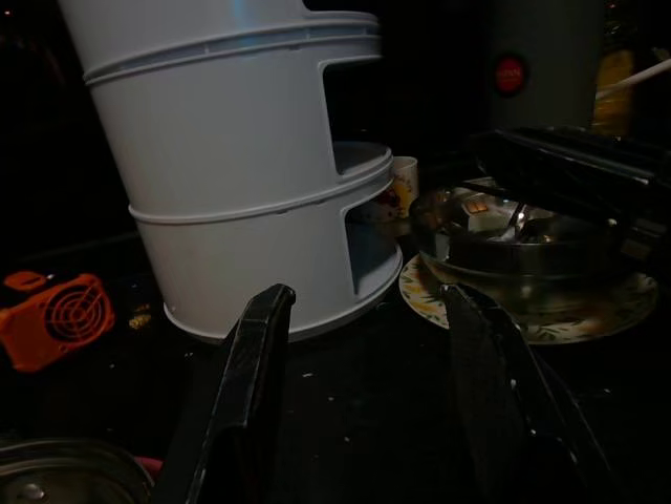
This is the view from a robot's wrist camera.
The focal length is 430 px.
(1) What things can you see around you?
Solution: White stacked bins, an orange object, a mug, a metal bowl, a patterned plate
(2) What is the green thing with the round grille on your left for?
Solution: I can't tell its use, but it's orange, not green.
(3) What's the camera depth reading for the patterned plate at pixel column 558, row 331 in inches? Leave out the unit.
Solution: 11.3
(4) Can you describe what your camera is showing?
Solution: My gripper's two dark fingers reach over a dark surface toward a stack of white open-sided bins, with an orange object with a round grille on the left and a shiny metal bowl on a patterned plate on the right.
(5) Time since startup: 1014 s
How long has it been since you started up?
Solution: 1014 seconds
